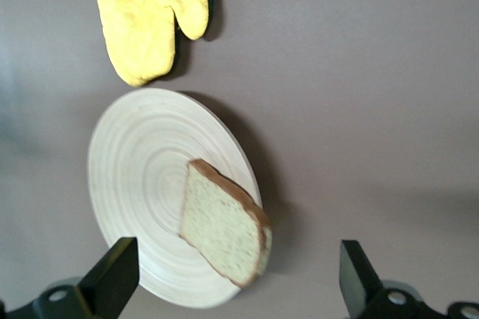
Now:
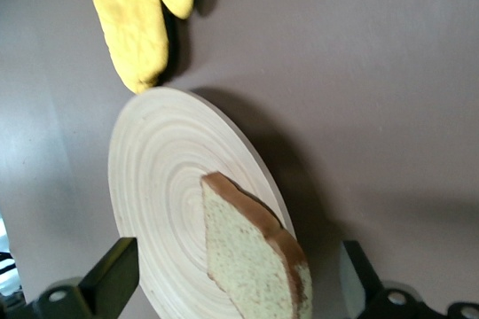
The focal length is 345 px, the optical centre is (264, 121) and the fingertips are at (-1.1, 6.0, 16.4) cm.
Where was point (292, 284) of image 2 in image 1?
[261, 239]
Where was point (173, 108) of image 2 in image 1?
[171, 106]
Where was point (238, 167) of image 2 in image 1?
[221, 157]
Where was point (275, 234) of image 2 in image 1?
[251, 207]
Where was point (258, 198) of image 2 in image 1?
[235, 181]
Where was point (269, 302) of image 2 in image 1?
[238, 252]
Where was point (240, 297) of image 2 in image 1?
[211, 249]
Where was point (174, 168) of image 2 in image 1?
[157, 151]
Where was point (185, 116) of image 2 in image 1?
[181, 113]
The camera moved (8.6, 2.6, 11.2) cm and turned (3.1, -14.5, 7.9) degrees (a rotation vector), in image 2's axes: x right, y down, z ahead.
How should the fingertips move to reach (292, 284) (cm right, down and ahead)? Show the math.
In image 1: (261, 239)
Lens distortion: small
Corrected for the turn = (261, 239) rotated by (-3.1, 14.5, -7.9) degrees = (370, 258)
Disparity in x = 370 - 292 = 78 px
Pixels from centre = 370 - 264 = 106 px
Depth = (focal length × move right - pixels from centre × move ahead) / disparity = (345 × 8.6 - 106 × 11.2) / 78 = (2967 - 1187.2) / 78 = 1779.8 / 78 = 22.8 cm
Right of the camera = (x - centre x) × depth / focal length = (292 - 264) × 22.8 / 345 = 1.9 cm
Down from the camera = (y - centre y) × depth / focal length = (284 - 121) × 22.8 / 345 = 10.8 cm
Offset = (right, down, depth) - fingertips = (1.9, 10.8, 22.8) - (-1.1, 6.0, 16.4) = (3.0, 4.8, 6.4) cm
Would closing now pinch that exact spot? no
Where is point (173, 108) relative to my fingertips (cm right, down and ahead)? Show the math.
In image 1: (171, 106)
Lens distortion: small
Corrected for the turn = (171, 106) rotated by (-3.1, 14.5, -7.9) degrees = (260, 131)
Disparity in x = 260 - 173 = 87 px
Pixels from centre = 260 - 264 = -4 px
Depth = (focal length × move right - pixels from centre × move ahead) / disparity = (345 × 8.6 - (-4) × 11.2) / 87 = (2967 - (-44.8)) / 87 = 3011.8 / 87 = 34.6 cm
Right of the camera = (x - centre x) × depth / focal length = (173 - 264) × 34.6 / 345 = -9.1 cm
Down from the camera = (y - centre y) × depth / focal length = (108 - 121) × 34.6 / 345 = -1.3 cm
Offset = (right, down, depth) - fingertips = (-9.1, -1.3, 34.6) - (-1.1, 6.0, 16.4) = (-8.0, -7.3, 18.2) cm
Would closing now pinch that exact spot? no
